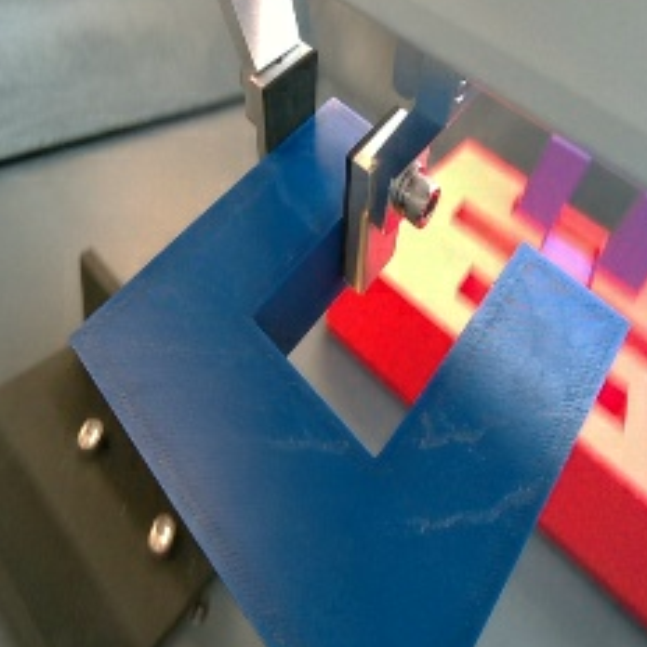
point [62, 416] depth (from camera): 200 mm.
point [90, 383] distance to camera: 214 mm.
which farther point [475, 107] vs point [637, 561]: Point [475, 107].
